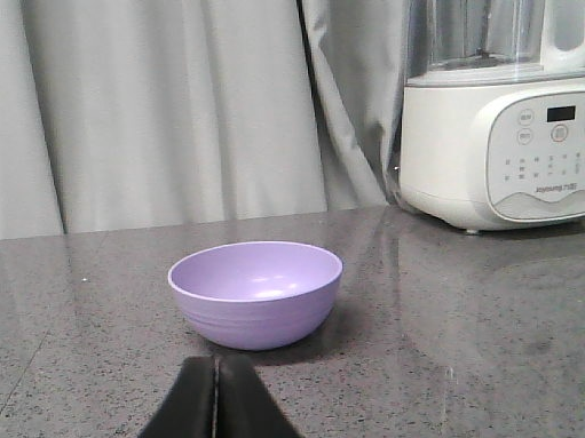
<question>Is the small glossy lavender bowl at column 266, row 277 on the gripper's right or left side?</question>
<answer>Right, as far as I can tell.</answer>
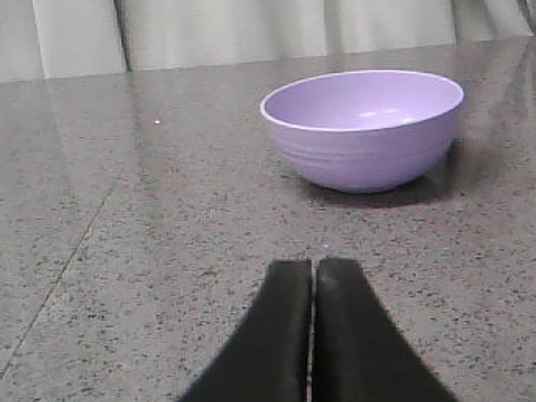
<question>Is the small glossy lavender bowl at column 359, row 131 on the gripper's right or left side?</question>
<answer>Right, as far as I can tell.</answer>
